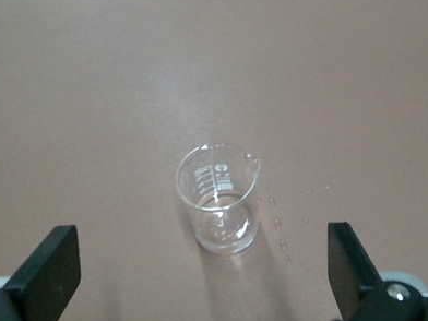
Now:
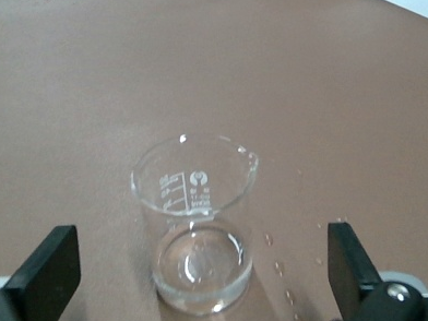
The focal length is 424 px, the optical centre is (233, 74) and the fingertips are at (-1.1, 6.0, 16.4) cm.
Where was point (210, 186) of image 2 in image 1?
[229, 172]
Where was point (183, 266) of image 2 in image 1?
[213, 221]
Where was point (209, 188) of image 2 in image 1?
[229, 173]
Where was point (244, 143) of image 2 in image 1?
[252, 147]
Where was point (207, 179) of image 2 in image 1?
[228, 168]
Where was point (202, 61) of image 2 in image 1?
[226, 35]
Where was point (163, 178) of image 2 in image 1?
[196, 170]
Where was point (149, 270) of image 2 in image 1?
[190, 224]
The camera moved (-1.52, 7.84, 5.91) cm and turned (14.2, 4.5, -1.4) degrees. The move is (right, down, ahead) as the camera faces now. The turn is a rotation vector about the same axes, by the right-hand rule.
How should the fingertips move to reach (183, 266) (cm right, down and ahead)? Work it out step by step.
Match in image 1: (213, 221)
Lens distortion: small
Without the rotation = (213, 221) rotated by (-14.2, -4.5, 1.4) degrees = (169, 353)
Shift in y = 353 - 266 = 87 px
Pixels from centre = 353 - 74 = 279 px
Depth = (focal length · move down - pixels from centre · move ahead) / shift = (424 · 7.84 - 279 · 5.91) / 87 = (3324.16 - 1648.89) / 87 = 1675.27 / 87 = 19.3 cm
Right of the camera = (x - centre x) · depth / focal length = (183 - 233) · 19.3 / 424 = -2.3 cm
Down from the camera = (y - centre y) · depth / focal length = (266 - 74) · 19.3 / 424 = 8.7 cm
From the fingertips = (right, down, depth) - fingertips = (-2.3, 8.7, 19.3) - (-1.1, 6.0, 16.4) = (-1.2, 2.7, 2.9) cm
Is that point where the fingertips would close? no
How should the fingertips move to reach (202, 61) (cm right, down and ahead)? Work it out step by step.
Match in image 1: (226, 35)
Lens distortion: small
Without the rotation = (226, 35) rotated by (-14.2, -4.5, 1.4) degrees = (192, 140)
Shift in y = 140 - 61 = 79 px
Pixels from centre = 140 - 74 = 66 px
Depth = (focal length · move down - pixels from centre · move ahead) / shift = (424 · 7.84 - 66 · 5.91) / 79 = (3324.16 - 390.06) / 79 = 2934.1 / 79 = 37.1 cm
Right of the camera = (x - centre x) · depth / focal length = (202 - 233) · 37.1 / 424 = -2.7 cm
Down from the camera = (y - centre y) · depth / focal length = (61 - 74) · 37.1 / 424 = -1.1 cm
From the fingertips = (right, down, depth) - fingertips = (-2.7, -1.1, 37.1) - (-1.1, 6.0, 16.4) = (-1.6, -7.1, 20.7) cm
Is that point where the fingertips would close? no
